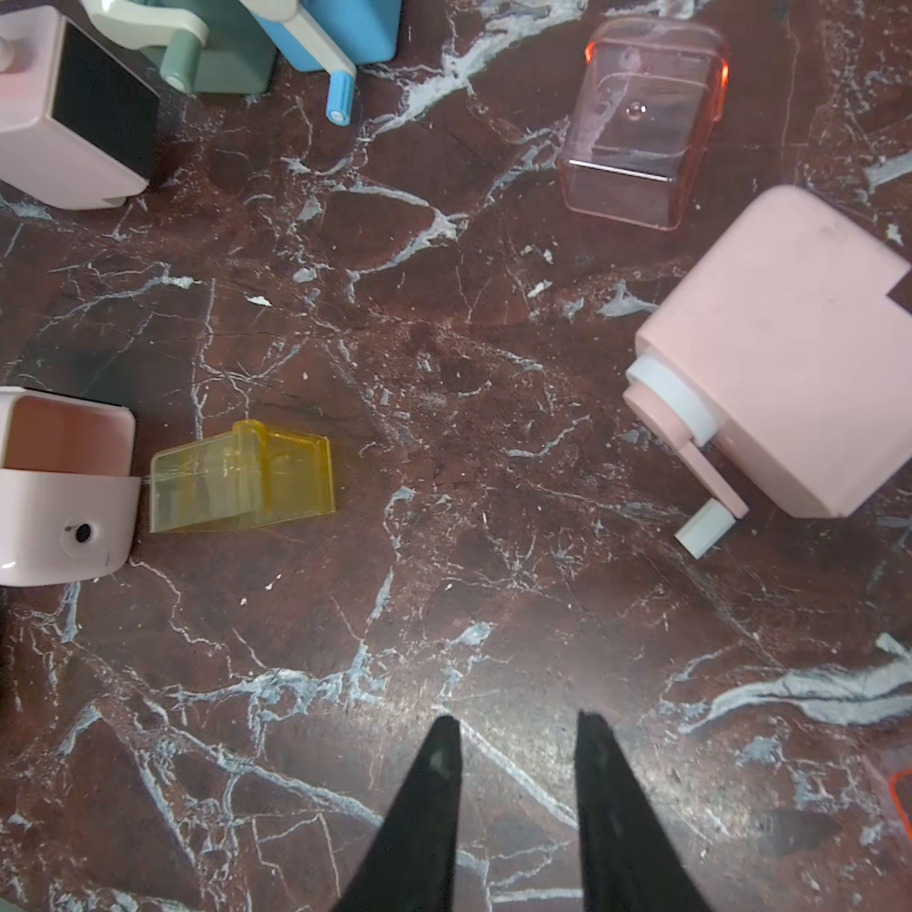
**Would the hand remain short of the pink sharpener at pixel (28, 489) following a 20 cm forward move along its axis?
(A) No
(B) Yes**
A

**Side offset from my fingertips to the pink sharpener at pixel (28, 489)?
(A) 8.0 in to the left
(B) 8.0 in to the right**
A

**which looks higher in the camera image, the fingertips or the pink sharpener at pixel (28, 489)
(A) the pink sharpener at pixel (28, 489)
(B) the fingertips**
A

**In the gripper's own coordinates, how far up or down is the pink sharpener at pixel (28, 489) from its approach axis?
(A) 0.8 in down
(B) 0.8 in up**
A

